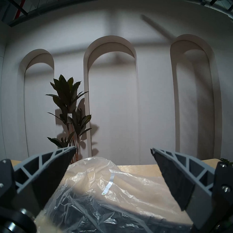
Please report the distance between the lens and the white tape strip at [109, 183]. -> 29.6 cm
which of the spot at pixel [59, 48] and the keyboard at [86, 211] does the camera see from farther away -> The spot at pixel [59, 48]
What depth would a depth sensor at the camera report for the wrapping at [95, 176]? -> 31.0 cm
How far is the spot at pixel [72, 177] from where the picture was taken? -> 29.1 cm
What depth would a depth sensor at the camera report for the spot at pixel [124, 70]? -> 179.6 cm
